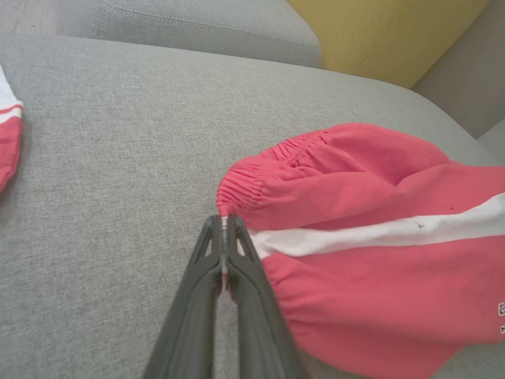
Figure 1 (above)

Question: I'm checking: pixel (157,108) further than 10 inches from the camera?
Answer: No.

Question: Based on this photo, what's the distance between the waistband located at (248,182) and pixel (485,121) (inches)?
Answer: approx 35.5 inches

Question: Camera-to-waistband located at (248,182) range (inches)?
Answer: Around 4.8 inches.

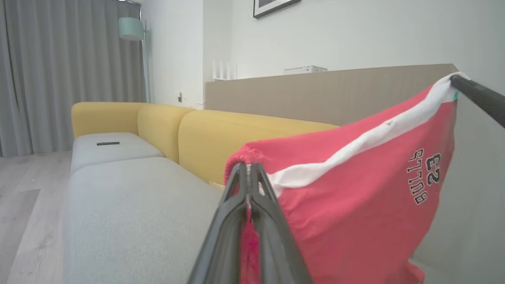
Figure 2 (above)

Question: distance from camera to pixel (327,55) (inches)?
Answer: 46.3 inches, roughly.

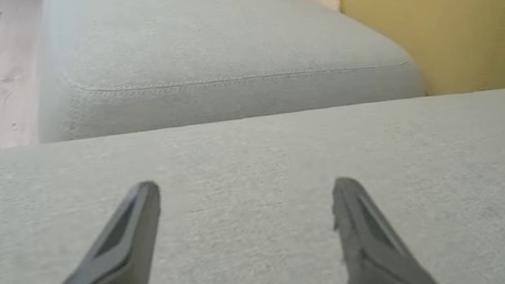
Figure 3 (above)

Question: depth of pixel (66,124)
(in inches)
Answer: 20.7 inches from the camera.

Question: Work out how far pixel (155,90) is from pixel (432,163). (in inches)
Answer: Straight line: 13.5 inches.

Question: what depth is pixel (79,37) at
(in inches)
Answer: The depth is 25.0 inches.

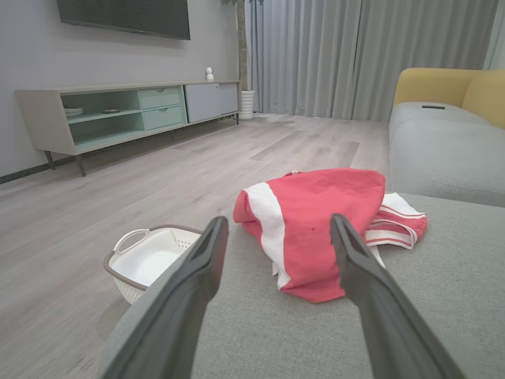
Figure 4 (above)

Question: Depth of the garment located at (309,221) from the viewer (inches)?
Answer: Approximately 11.1 inches.

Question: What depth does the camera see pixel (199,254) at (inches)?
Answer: That's 3.4 inches.

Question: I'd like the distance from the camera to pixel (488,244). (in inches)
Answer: Maybe 12.2 inches.

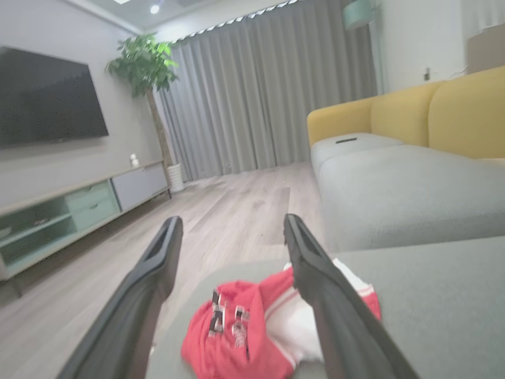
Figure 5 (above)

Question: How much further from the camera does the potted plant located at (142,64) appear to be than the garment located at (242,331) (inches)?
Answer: My estimate is 107.8 inches.

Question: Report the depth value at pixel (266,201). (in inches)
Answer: Approximately 91.4 inches.

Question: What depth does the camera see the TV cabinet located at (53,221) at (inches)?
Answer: Approximately 65.2 inches.

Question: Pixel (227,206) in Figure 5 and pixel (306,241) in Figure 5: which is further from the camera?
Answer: Pixel (227,206) in Figure 5 is further.

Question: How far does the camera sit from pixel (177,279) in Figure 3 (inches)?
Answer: I'd estimate 8.0 inches.

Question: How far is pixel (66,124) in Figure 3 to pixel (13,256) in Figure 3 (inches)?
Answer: Straight line: 13.5 inches.

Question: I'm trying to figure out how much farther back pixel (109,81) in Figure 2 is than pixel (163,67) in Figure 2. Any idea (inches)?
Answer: Approximately 17.9 inches.

